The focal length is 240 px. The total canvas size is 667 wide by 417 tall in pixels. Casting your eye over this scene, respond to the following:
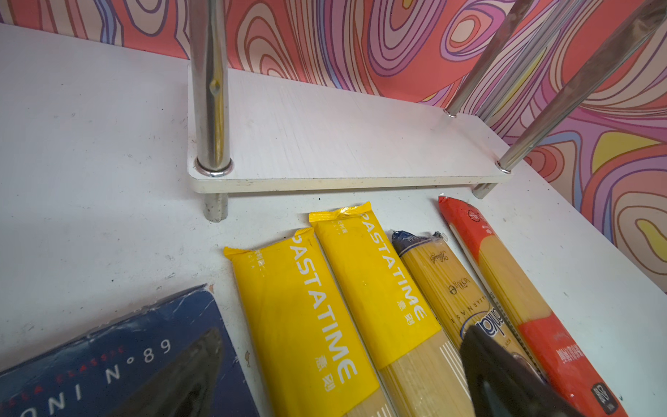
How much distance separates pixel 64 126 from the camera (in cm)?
27.4

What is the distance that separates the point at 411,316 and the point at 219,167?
0.218 meters

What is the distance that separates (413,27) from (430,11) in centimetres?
4.6

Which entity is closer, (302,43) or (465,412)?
(465,412)

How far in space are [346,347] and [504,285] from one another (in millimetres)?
227

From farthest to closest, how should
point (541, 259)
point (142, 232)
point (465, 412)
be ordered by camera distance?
point (541, 259), point (142, 232), point (465, 412)

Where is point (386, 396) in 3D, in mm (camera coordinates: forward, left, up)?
(201, -44, -143)

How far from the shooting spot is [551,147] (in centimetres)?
67.8

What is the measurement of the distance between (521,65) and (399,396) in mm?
920

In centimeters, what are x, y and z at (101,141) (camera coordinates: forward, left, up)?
(27.6, 25.7, 6.9)

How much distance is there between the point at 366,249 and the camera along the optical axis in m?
0.267

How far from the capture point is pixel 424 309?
0.816ft

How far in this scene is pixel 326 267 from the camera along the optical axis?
9.65 inches

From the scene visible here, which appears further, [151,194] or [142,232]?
[151,194]

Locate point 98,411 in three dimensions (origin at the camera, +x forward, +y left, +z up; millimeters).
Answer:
(113, 105, -85)

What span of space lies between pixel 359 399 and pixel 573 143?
32.58 inches

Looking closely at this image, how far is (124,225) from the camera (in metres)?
0.229

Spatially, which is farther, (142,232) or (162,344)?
(142,232)

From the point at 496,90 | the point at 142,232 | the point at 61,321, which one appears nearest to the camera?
the point at 61,321

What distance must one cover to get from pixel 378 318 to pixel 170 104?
38.1 centimetres

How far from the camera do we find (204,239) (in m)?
0.245

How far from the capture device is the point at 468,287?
282mm

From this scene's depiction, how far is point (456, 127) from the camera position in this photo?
472 mm
